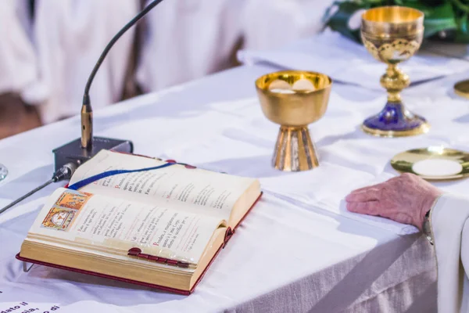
Query: Which one is farther, camera-wise: the gold chalice seen at (394, 50) or the red book cover?
Result: gold chalice
Query: Can you tell how far the open book is from the camera in metres?
Result: 1.36
Query: Guess the length of the gold chalice seen at (394, 50). Measure in metres.
Result: 0.22
